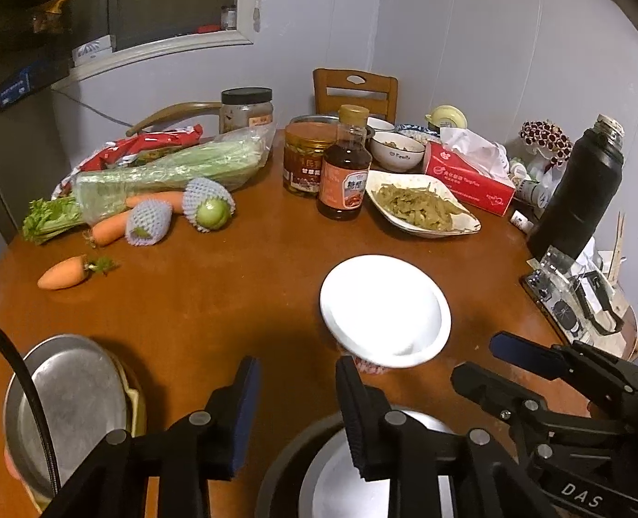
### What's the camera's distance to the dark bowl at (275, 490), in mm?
118 millimeters

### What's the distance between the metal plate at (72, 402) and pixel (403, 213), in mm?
444 millimeters

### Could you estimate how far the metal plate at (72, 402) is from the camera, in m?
0.137 meters

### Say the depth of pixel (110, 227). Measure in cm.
29.7 centimeters

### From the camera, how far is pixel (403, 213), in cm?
39.6 centimeters

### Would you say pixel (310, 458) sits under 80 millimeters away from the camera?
no

